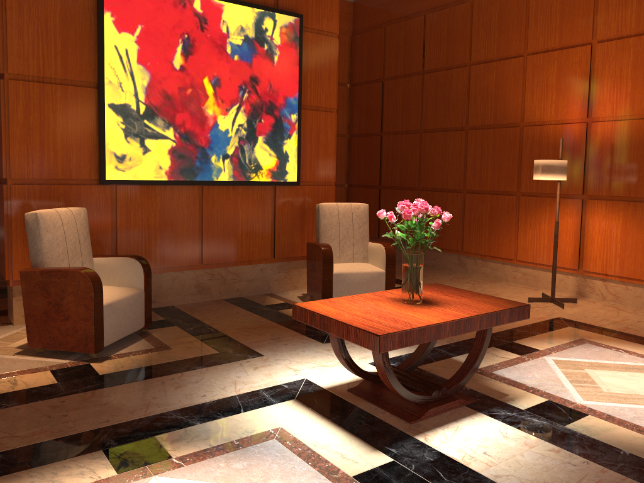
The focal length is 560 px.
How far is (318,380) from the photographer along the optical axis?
11.2ft

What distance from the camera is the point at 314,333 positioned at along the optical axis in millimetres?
4409

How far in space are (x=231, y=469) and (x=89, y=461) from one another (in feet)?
2.04

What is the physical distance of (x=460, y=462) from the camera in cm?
246

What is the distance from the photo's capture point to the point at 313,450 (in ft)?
8.33

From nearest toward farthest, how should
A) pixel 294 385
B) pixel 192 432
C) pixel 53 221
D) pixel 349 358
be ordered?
pixel 192 432, pixel 349 358, pixel 294 385, pixel 53 221

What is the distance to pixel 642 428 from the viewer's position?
9.30 ft

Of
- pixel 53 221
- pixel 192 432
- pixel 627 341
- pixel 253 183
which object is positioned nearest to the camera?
pixel 192 432

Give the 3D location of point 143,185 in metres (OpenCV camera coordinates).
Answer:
(-1.58, -0.30, 4.93)

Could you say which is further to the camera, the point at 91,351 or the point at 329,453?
the point at 91,351

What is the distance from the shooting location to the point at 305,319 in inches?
118

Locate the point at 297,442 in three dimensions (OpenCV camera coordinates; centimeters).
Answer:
(-11, 105, 261)

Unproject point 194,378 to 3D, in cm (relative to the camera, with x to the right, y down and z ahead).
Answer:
(-78, 97, 338)

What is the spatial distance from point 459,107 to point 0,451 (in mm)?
6196

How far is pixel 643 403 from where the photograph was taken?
315 centimetres

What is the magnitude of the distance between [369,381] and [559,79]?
14.3 feet

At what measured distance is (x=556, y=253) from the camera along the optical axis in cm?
559

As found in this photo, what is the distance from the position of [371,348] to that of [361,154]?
6432 mm

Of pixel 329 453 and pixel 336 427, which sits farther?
pixel 336 427

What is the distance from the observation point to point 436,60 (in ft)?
24.5

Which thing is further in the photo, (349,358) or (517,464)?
(349,358)

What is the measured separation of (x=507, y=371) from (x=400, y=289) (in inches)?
35.1

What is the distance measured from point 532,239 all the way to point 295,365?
12.6 feet
